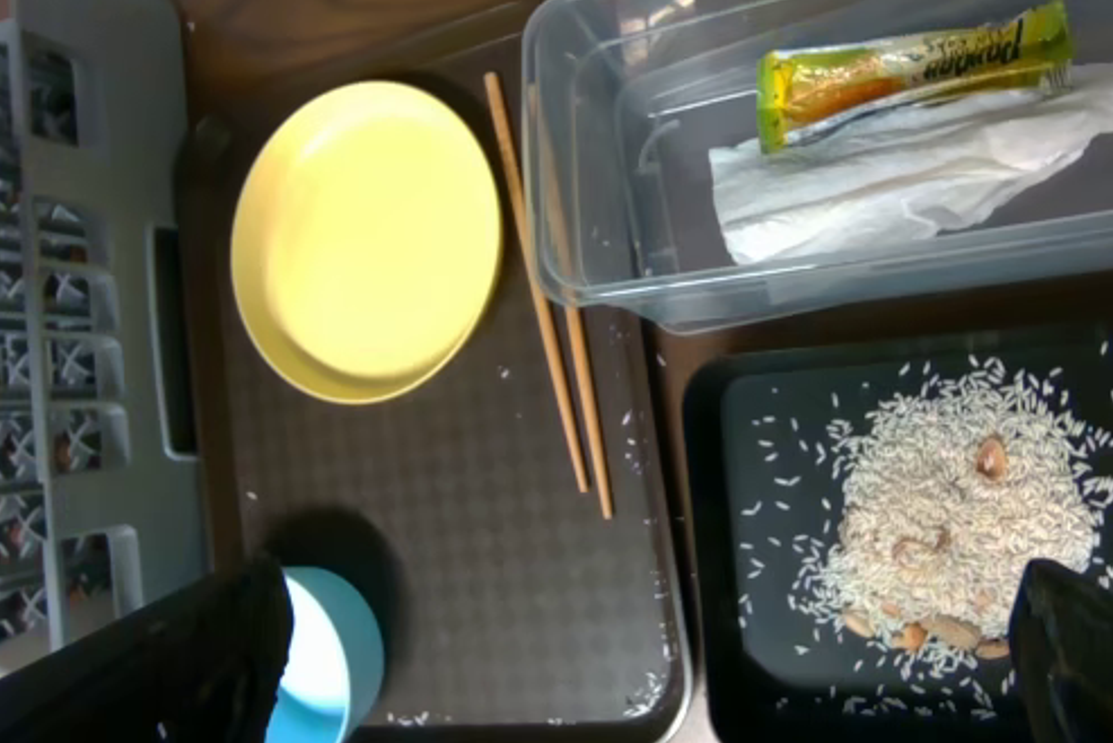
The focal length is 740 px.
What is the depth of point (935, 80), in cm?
32.1
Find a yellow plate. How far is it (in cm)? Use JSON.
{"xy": [369, 224], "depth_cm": 43.9}
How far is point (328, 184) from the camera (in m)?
0.449
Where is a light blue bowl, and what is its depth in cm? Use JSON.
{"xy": [319, 719], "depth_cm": 43.1}
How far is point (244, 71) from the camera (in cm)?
47.9
